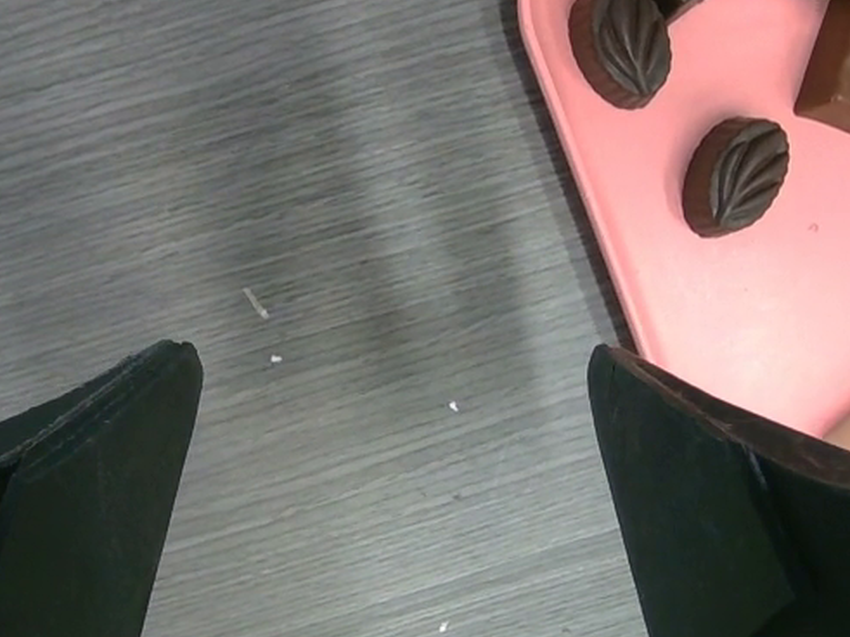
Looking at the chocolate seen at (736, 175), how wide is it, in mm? I'd put it at 25 millimetres.
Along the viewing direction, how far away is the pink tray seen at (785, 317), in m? Around 0.207 metres.
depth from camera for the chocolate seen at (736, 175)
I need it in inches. It's 7.4 inches away.
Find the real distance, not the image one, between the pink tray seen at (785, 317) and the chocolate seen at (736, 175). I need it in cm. Close to 5.1 centimetres.
